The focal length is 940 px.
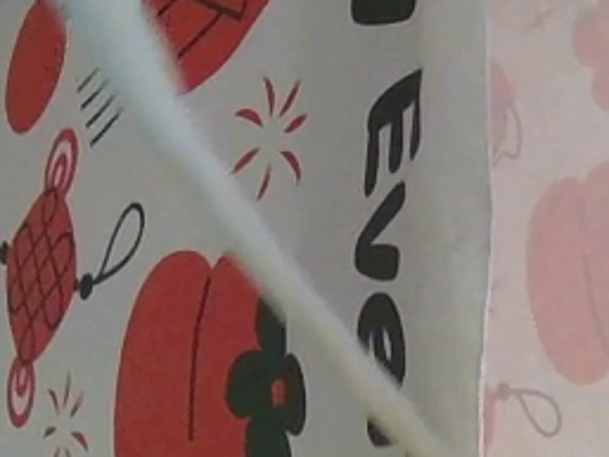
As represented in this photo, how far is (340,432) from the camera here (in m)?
0.118

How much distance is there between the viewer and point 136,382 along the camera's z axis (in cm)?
17.3

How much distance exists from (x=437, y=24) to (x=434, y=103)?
0.033 ft

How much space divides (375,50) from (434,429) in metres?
0.051

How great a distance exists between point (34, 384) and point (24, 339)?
0.013 meters

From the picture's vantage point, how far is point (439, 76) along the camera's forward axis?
11.1 centimetres

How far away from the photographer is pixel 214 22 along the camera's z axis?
0.554 feet

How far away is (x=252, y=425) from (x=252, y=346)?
0.012 meters

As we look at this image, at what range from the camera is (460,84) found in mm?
109

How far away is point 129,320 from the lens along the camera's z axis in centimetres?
17.9

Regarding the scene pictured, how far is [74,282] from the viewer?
0.202 metres

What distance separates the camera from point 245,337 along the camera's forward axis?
0.144 metres

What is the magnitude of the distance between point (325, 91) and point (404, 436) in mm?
54

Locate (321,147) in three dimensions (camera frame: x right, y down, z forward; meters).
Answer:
(0.003, -0.011, 0.131)

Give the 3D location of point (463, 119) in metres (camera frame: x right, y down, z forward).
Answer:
(0.019, -0.013, 0.108)

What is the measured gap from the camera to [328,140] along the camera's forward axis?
0.129m

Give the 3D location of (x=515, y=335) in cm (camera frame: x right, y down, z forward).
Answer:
(5.5, 2.8, 24.0)
